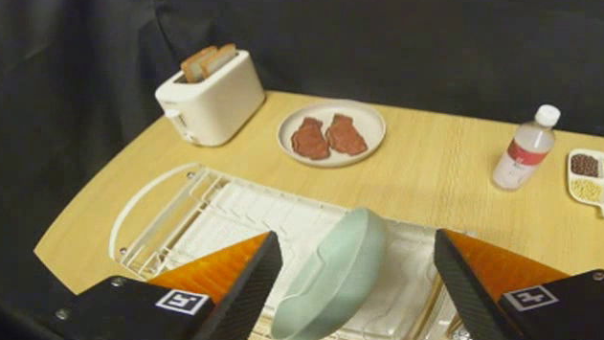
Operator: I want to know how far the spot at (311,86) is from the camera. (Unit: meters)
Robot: About 0.725m.
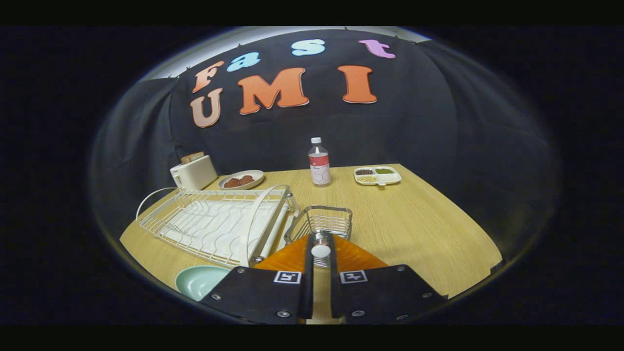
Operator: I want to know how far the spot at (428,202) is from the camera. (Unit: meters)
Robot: About 0.359m.
